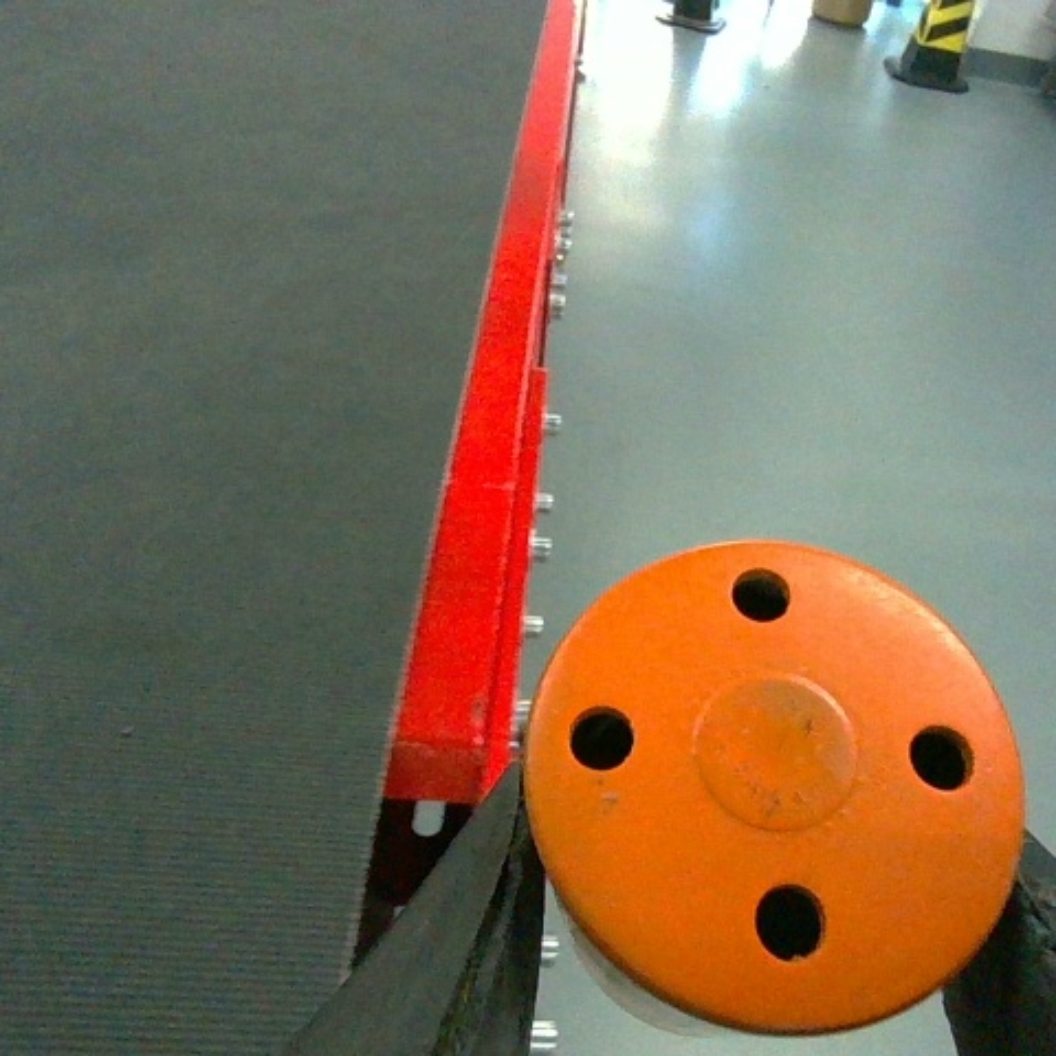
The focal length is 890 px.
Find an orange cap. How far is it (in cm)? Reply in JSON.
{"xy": [775, 775], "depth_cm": 7.2}
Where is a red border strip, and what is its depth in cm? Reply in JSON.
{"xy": [463, 676], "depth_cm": 31.0}
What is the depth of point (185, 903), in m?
0.244
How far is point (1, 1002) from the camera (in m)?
0.223
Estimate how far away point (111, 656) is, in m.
0.294
